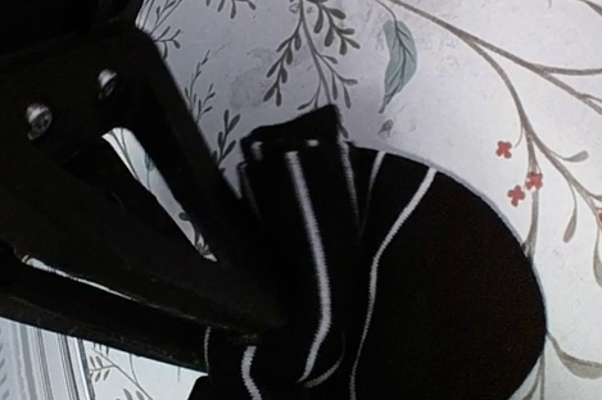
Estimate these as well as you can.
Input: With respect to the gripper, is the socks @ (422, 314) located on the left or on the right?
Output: right
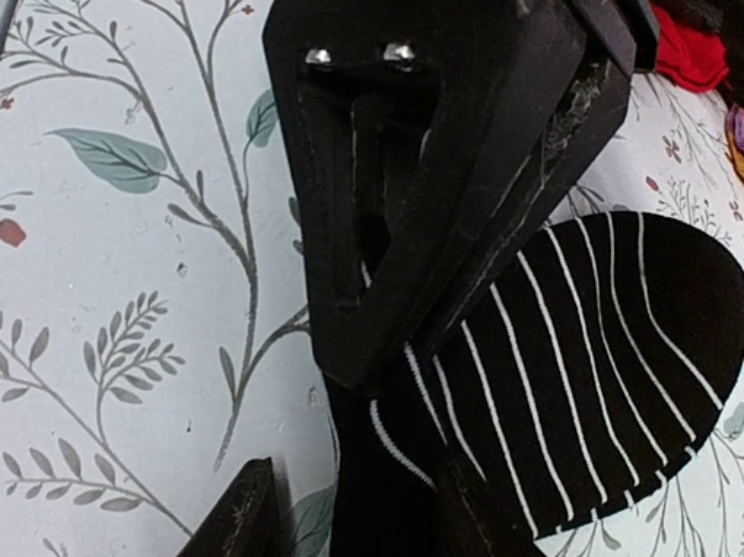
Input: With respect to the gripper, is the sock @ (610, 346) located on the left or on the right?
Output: right
